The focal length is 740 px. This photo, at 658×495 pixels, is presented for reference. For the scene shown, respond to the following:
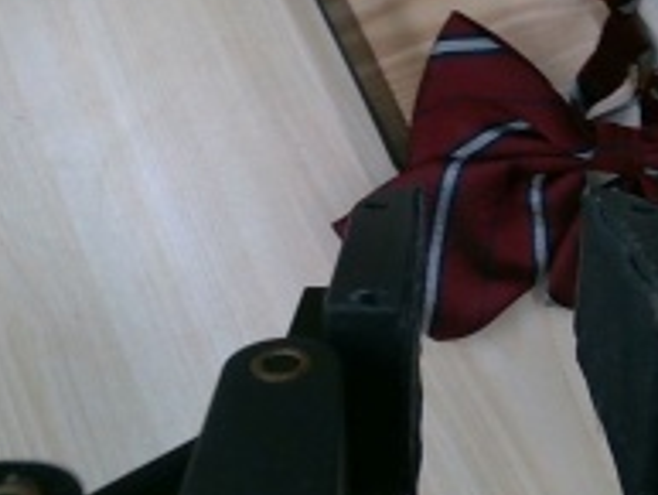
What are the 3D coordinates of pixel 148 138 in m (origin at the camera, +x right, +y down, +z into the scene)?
(-0.068, -0.043, 0.295)

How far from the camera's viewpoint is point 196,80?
0.292 meters

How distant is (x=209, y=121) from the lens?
290 mm

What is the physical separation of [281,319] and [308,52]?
10.2 centimetres

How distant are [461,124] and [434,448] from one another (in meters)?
0.119

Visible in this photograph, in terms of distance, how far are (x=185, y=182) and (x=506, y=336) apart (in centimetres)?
13.4

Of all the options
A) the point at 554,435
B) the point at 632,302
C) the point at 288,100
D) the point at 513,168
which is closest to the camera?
the point at 632,302

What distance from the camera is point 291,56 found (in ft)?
0.935

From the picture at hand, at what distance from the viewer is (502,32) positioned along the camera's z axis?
259 mm

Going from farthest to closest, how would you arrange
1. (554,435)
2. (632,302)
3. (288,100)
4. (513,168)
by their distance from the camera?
(288,100) → (554,435) → (513,168) → (632,302)

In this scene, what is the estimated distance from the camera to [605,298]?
0.289 ft

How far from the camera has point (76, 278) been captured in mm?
297

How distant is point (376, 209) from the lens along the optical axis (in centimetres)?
9.8

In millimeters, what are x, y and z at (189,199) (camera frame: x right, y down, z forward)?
(-52, -19, 290)

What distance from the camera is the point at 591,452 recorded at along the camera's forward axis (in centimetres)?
26.1

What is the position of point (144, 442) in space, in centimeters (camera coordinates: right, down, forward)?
(-6.6, 7.1, 28.9)

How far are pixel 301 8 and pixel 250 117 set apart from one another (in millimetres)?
47

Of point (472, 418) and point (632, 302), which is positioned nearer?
point (632, 302)

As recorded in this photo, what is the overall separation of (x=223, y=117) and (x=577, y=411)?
17.2 cm

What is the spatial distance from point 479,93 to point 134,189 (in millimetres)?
142

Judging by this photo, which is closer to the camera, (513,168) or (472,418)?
(513,168)

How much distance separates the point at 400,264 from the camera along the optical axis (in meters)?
0.083
